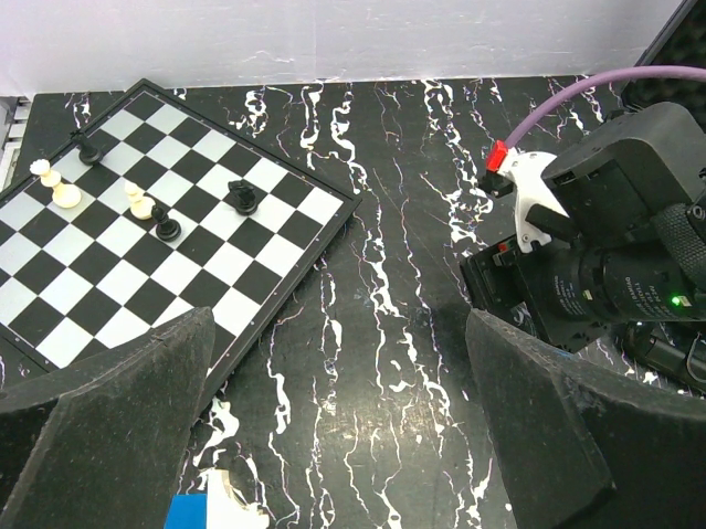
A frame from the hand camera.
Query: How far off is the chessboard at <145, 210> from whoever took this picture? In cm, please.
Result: 42.7 centimeters.
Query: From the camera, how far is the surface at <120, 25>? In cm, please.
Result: 47.4 centimeters.
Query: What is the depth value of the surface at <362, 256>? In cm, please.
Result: 45.8 centimeters.
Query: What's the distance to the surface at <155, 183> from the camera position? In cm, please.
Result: 45.7 centimeters.
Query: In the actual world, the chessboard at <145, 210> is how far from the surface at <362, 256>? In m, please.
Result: 0.225 meters.
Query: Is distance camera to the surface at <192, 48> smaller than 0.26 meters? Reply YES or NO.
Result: NO.
